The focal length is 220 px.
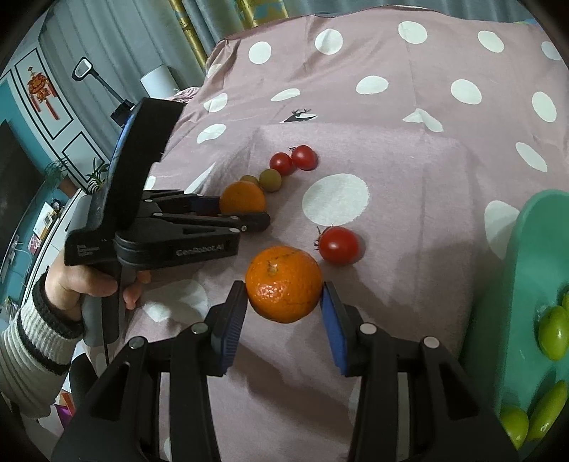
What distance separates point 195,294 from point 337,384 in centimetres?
15.0

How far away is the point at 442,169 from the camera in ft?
0.533

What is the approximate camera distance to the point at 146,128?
0.091 metres

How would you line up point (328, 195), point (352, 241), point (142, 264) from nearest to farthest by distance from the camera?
point (142, 264)
point (352, 241)
point (328, 195)

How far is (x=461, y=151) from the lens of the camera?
0.158 m

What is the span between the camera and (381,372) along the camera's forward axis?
5.0 centimetres

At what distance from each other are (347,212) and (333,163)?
75mm

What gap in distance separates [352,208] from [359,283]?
77mm

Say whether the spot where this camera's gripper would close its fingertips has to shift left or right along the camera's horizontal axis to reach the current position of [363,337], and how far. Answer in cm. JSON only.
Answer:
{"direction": "right", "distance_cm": 2.7}

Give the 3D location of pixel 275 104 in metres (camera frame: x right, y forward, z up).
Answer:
(-0.023, 0.413, 0.275)

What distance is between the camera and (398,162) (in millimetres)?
200

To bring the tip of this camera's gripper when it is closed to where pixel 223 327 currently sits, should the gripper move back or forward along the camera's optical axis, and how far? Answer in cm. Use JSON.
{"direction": "back", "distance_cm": 5.5}

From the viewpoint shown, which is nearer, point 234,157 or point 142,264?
point 142,264

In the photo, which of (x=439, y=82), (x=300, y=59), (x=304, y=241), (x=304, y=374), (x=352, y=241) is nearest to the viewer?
(x=304, y=374)

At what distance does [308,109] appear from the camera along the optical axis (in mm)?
347

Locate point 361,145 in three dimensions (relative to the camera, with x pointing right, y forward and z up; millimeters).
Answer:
(86, 224, 99)

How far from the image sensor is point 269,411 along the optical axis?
3.55 inches

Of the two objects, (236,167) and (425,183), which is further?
(236,167)

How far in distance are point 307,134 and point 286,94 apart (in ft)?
0.872

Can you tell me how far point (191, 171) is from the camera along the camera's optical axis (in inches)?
13.03

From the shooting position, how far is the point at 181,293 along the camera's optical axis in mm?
194

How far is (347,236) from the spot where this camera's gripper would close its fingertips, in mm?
62

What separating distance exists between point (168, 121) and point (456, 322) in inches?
7.76

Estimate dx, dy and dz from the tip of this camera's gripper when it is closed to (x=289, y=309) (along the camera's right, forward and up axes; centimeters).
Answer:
(0.1, -2.9, -0.1)

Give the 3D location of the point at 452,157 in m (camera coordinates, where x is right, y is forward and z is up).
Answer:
(0.165, 0.161, 0.074)

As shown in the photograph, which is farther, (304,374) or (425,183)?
(425,183)
